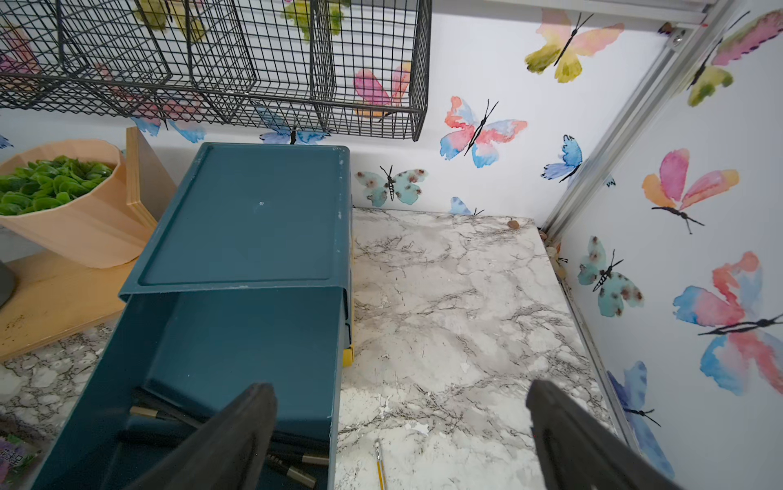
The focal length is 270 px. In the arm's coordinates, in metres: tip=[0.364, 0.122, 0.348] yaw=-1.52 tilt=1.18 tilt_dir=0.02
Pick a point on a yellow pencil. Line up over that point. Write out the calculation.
Yellow pencil: at (381, 473)
Where the gripper would land: (373, 473)
Gap right in the image ~ 0.011 m
Gap up in the image ~ -0.001 m
Image right, in the arm's axes = (cos(yaw), sin(yaw)) = (cos(-1.52), sin(-1.52)) = (0.051, -0.999)
Image up, in the arm's axes = (-sin(yaw), cos(yaw)) = (0.999, 0.051)
Move = gap right * image right + gap up * image up = 0.011 * (0.051, -0.999) + (-0.001) * (0.999, 0.051) = (0.000, -0.011) m
Target = tip + move = (0.364, 0.122) + (0.000, -0.011) = (0.364, 0.111) m
Length of the move = sqrt(0.000**2 + (-0.011)**2) = 0.011 m
Lined up already (within 0.02 m)? 0.011 < 0.02, so yes
